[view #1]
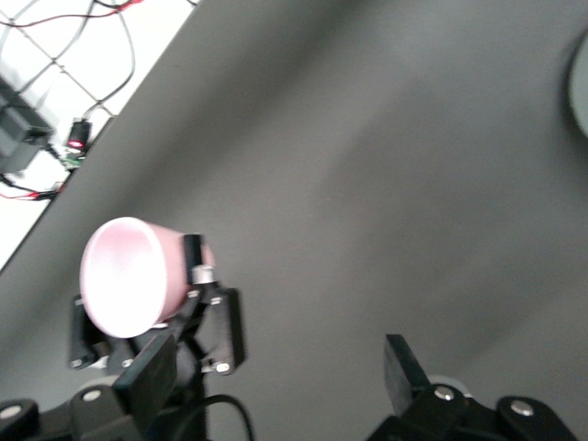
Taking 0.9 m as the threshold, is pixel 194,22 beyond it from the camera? no
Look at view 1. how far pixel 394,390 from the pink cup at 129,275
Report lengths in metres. 0.233 m
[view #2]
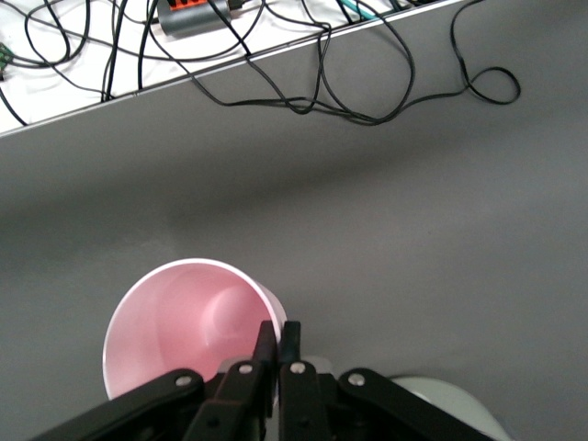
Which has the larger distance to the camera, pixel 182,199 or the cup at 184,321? pixel 182,199
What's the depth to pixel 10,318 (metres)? 0.486 m
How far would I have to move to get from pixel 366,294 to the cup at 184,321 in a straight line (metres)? 0.326 m
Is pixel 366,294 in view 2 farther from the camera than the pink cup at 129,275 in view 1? yes
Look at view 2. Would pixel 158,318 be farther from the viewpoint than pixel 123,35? no
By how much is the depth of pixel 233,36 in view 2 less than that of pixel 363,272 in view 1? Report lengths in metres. 0.130 m
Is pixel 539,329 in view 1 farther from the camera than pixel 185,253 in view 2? yes
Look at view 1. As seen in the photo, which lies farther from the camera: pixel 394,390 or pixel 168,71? pixel 168,71
